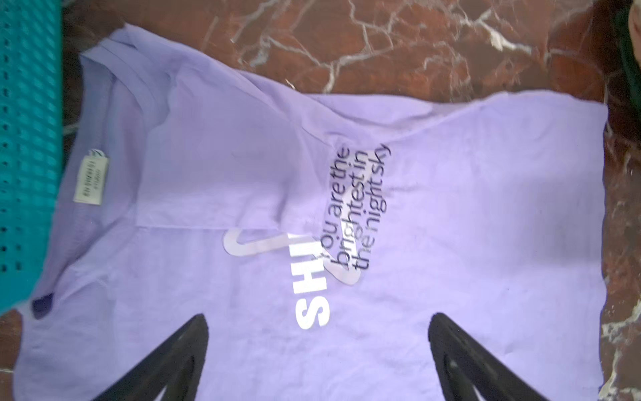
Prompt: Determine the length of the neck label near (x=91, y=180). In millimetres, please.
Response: 46 millimetres

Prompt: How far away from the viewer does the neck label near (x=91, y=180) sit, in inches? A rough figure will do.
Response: 8 inches

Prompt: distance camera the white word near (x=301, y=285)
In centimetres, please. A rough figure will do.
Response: 22 centimetres

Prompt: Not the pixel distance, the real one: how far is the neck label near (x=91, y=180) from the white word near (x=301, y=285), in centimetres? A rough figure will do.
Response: 21 centimetres

